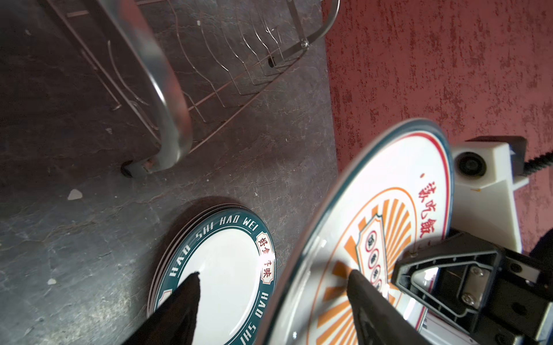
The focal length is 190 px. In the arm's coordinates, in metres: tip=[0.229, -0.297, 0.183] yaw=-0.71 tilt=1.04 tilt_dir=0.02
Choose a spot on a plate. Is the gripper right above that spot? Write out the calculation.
Plate: at (383, 213)
Spot straight below the gripper: (143, 239)
Offset right in the picture ~ 0.043 m
Offset up in the picture ~ 0.030 m
Picture right, in the arm's axes = (cos(yaw), sin(yaw)) = (cos(-0.71), sin(-0.71)) = (0.758, -0.652)
Picture up, in the arm's axes = (-sin(yaw), cos(yaw)) = (0.652, 0.758)
Move = offset right * picture right + offset up * picture up = 0.043 * (0.758, -0.652) + 0.030 * (0.652, 0.758) = (0.052, -0.005) m
New position = tip + move = (0.229, -0.297) + (0.052, -0.005) = (0.281, -0.302) m
Length of the move = sqrt(0.052**2 + (-0.005)**2) = 0.052 m
Lined up (within 0.02 m)? 0.052 >= 0.02, so no
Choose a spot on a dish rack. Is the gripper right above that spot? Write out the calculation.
Dish rack: at (194, 29)
Spot straight below the gripper: (143, 239)
Offset right in the picture ~ 0.037 m
Offset up in the picture ~ 0.251 m
Picture right, in the arm's axes = (cos(yaw), sin(yaw)) = (cos(-0.71), sin(-0.71)) = (0.758, -0.652)
Picture up, in the arm's axes = (-sin(yaw), cos(yaw)) = (0.652, 0.758)
Move = offset right * picture right + offset up * picture up = 0.037 * (0.758, -0.652) + 0.251 * (0.652, 0.758) = (0.192, 0.166) m
New position = tip + move = (0.229, -0.297) + (0.192, 0.166) = (0.421, -0.131) m
Length of the move = sqrt(0.192**2 + 0.166**2) = 0.254 m
Lined up (within 0.02 m)? 0.254 >= 0.02, so no
